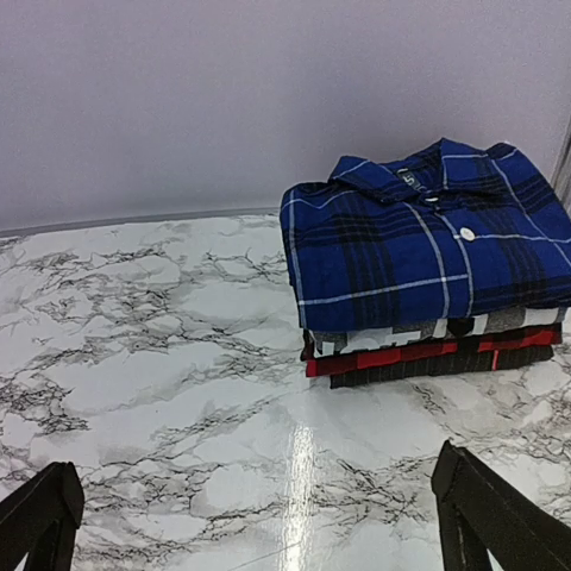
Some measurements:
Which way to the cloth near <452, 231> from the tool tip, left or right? Right.
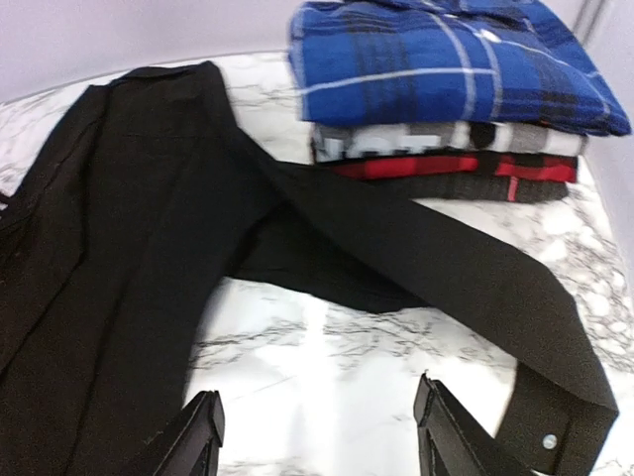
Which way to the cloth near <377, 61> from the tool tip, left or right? Right.
